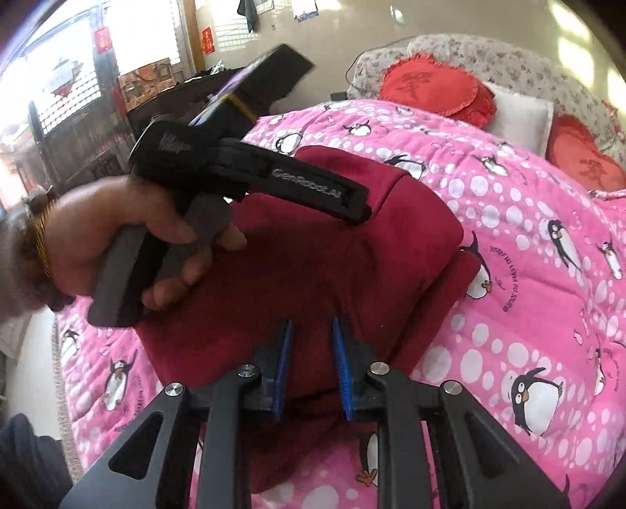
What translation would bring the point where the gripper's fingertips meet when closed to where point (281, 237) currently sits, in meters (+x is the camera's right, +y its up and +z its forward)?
(-0.021, 0.052, 0.018)

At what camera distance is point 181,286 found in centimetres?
12.6

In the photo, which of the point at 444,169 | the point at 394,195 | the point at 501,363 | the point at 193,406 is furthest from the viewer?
the point at 444,169

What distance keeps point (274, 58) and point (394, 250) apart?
0.422ft

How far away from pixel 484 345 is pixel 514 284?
5.7 cm

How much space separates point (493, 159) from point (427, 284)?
0.682ft

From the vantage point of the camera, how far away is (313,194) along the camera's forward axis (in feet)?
0.39

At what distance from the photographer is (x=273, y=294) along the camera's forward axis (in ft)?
0.41

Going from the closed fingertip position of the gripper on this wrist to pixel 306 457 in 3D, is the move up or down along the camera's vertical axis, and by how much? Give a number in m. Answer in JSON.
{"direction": "down", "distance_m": 0.063}

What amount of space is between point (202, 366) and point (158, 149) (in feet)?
0.33

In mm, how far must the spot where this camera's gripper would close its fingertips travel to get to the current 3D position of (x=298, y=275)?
31

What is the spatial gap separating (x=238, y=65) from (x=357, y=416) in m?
2.20

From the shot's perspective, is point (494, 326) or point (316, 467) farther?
point (494, 326)

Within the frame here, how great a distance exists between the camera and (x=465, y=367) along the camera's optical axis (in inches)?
4.57

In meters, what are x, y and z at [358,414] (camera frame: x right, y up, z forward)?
(0.014, -0.047, 0.064)

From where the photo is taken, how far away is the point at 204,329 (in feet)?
0.38

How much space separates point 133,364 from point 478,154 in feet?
1.33

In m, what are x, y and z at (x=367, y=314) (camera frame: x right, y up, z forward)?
(0.027, -0.025, 0.117)

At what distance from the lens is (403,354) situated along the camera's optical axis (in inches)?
4.52

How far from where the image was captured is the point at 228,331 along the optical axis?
11.4 centimetres

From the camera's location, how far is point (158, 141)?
0.08 metres

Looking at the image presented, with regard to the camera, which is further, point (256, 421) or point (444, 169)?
point (444, 169)

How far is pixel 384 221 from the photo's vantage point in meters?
0.15

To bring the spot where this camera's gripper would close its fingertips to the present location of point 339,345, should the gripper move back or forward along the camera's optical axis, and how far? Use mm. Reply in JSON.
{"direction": "back", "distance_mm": 36}

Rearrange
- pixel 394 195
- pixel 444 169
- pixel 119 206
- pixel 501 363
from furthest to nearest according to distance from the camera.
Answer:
pixel 444 169, pixel 394 195, pixel 501 363, pixel 119 206

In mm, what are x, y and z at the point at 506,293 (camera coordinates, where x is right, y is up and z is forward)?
(142, -22, 134)

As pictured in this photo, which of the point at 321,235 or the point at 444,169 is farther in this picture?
the point at 444,169
